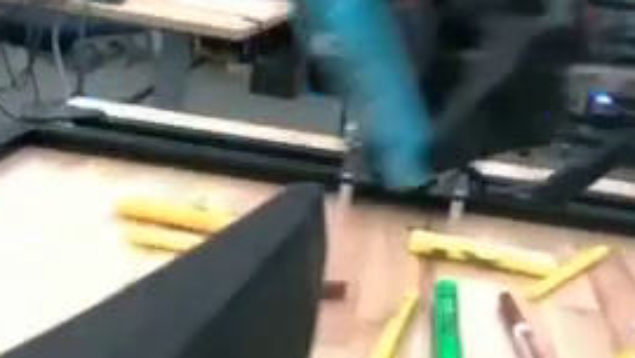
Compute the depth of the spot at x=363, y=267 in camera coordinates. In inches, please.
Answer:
23.9 in.
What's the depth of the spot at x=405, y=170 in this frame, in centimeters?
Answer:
27.6 cm.
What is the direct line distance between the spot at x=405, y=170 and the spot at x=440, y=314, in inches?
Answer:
10.6 in.
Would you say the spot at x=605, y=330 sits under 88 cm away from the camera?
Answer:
Yes.
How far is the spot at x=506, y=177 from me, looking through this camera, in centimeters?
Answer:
77.7 cm.
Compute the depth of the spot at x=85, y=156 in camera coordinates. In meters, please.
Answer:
0.772 m.
